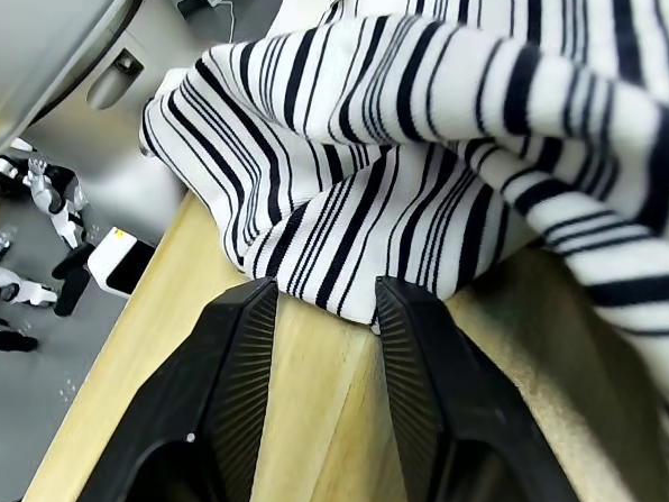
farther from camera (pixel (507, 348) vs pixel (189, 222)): Pixel (189, 222).
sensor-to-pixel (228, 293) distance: 0.092 metres.
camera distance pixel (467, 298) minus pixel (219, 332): 0.022 metres.
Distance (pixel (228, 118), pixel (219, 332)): 0.087 metres.
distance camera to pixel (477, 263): 0.087 metres.
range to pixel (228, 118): 0.125 metres.
